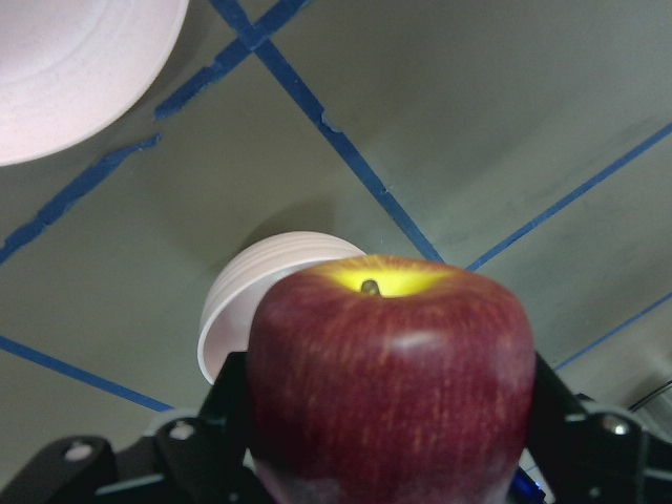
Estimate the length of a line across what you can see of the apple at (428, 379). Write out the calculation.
True span ≈ 7.2 cm
Opposite edges: (247, 379), (532, 379)
Span in pixels = 532 - 247 = 285 px
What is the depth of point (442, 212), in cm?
34.4
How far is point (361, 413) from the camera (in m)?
0.107
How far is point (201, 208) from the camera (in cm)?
28.6
